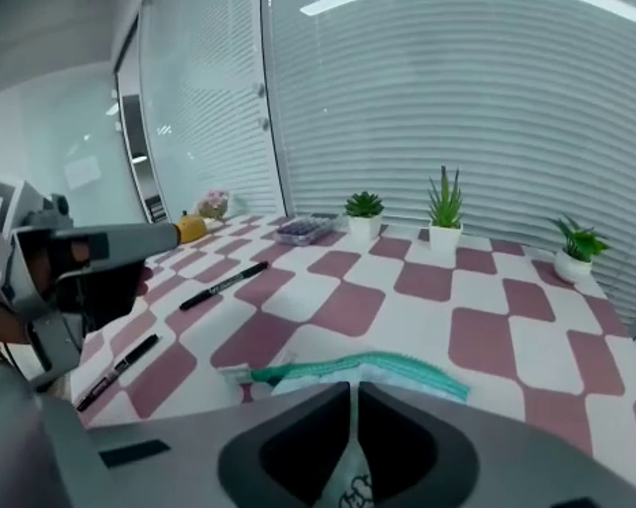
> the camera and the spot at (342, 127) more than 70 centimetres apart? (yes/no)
no
